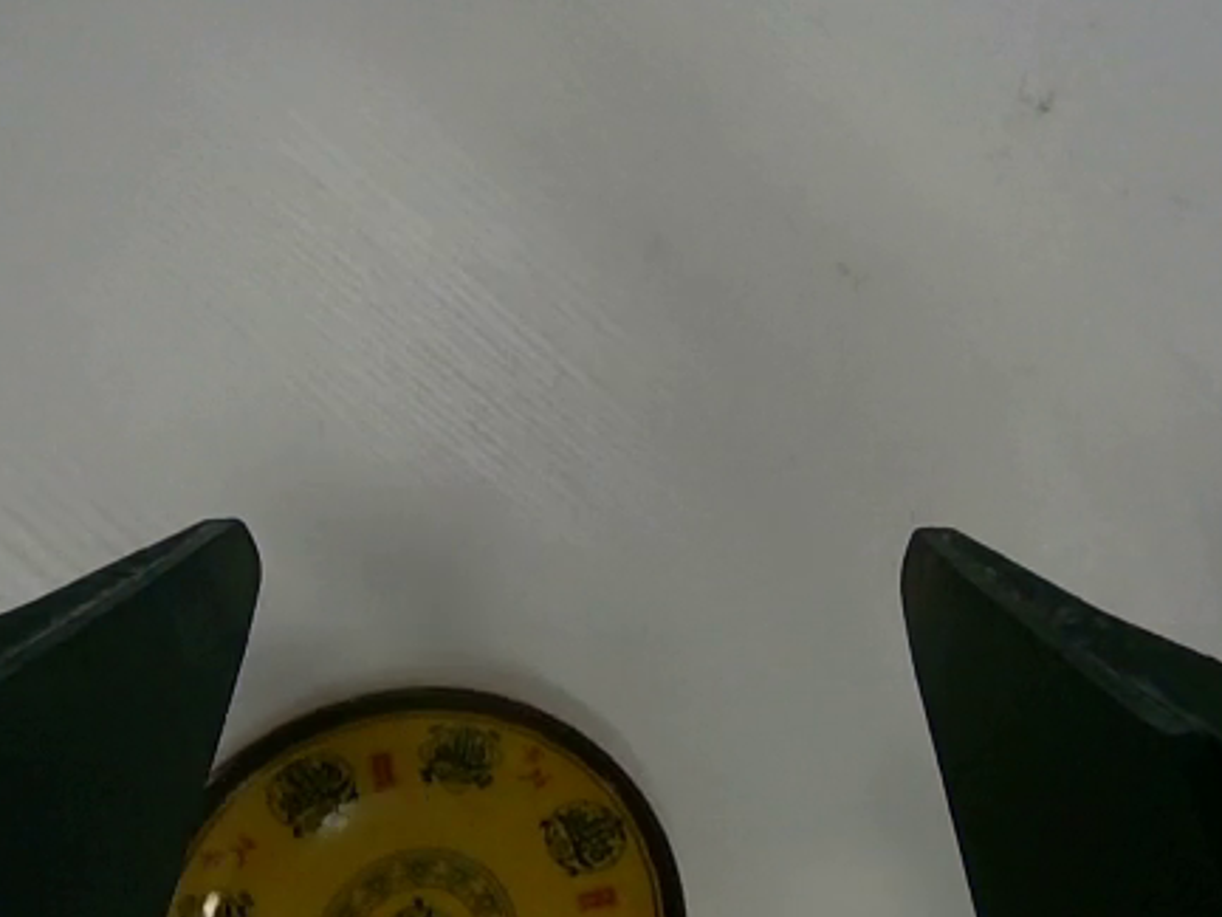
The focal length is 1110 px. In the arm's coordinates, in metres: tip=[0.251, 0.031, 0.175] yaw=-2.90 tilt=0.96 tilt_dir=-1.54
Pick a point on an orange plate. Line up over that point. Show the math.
Orange plate: at (427, 884)
Going straight down, the gripper lands at: (435, 501)
Gap right in the picture: about -0.001 m
Gap up in the picture: about -0.105 m
Picture right, in the arm's axes = (cos(yaw), sin(yaw)) = (cos(-2.90), sin(-2.90)) = (-0.971, -0.239)
Picture up, in the arm's axes = (-sin(yaw), cos(yaw)) = (0.239, -0.971)
Move = gap right * picture right + gap up * picture up = -0.001 * (-0.971, -0.239) + (-0.105) * (0.239, -0.971) = (-0.024, 0.102) m
New position = tip + move = (0.251, 0.031) + (-0.024, 0.102) = (0.227, 0.133) m
Distance to move = sqrt((-0.024)^2 + 0.102^2) = 0.105 m
Lined up already (within 0.02 m)? 0.105 >= 0.02, so no
